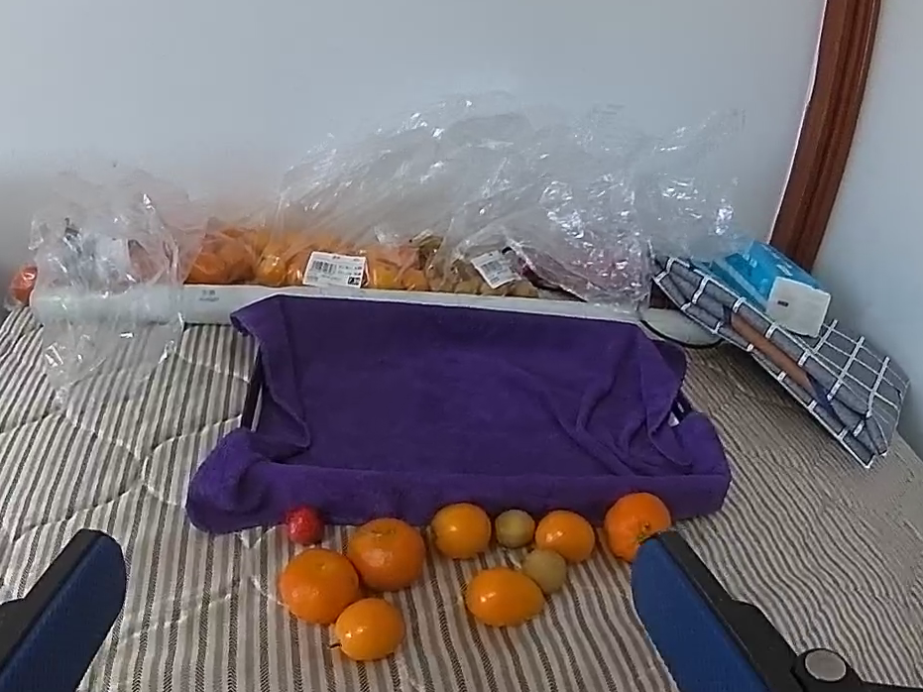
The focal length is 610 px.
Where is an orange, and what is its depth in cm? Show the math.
Location: (388, 547)
Edges: (369, 521), (408, 585)
Size in the image = sqrt((408 - 369)**2 + (585 - 521)**2) = 75 px
True size ~ 4.1 cm
Depth = focal length * true size / size in the image = 610 * 4.1 / 75 = 33.3 cm
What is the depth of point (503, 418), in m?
0.451
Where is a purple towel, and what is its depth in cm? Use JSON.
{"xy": [388, 408], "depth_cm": 44.9}
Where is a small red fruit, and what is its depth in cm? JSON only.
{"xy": [304, 529], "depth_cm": 33.4}
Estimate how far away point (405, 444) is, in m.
0.418
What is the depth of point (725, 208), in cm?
47.4
